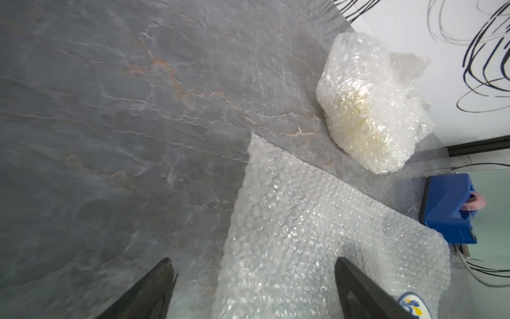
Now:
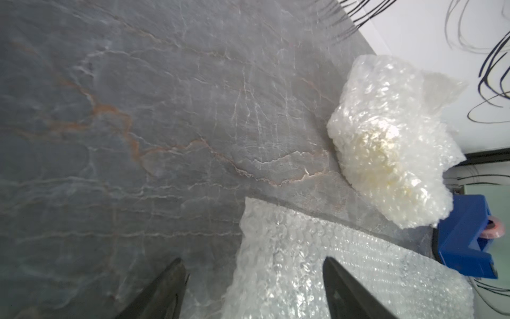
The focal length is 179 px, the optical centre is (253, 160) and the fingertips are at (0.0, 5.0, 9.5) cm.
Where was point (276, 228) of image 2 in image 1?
[274, 160]
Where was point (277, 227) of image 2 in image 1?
[275, 160]
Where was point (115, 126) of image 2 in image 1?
[165, 73]
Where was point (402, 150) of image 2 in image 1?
[371, 104]
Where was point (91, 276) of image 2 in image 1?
[153, 162]
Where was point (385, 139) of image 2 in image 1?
[358, 96]
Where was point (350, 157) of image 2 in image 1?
[334, 116]
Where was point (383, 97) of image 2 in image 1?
[355, 64]
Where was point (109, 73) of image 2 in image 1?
[161, 39]
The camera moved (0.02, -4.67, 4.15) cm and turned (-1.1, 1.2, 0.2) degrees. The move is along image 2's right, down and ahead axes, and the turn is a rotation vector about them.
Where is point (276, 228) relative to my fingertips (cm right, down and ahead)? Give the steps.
In image 1: (274, 160)
Lens distortion: small, but non-square pixels can throw off triangulation
Depth ≈ 13.4 cm
Right of the camera ≈ 1.7 cm
Down from the camera ≈ 4.8 cm
From the fingertips = (right, down, depth) − fingertips = (1.7, 4.8, 13.4) − (0.0, 5.0, 9.5) = (1.7, -0.2, 3.9) cm
Would the fingertips close on that exact spot? no
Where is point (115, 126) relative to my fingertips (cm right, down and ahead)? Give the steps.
In image 1: (165, 73)
Lens distortion: small, but non-square pixels can throw off triangulation
Depth ≈ 8.8 cm
Right of the camera = (x − centre x) × depth ÷ focal length = (115 − 253) × 8.8 ÷ 179 = -6.8 cm
Down from the camera = (y − centre y) × depth ÷ focal length = (126 − 160) × 8.8 ÷ 179 = -1.7 cm
From the fingertips = (right, down, depth) − fingertips = (-6.8, -1.7, 8.8) − (0.0, 5.0, 9.5) = (-6.8, -6.7, -0.7) cm
Would the fingertips close on that exact spot? no
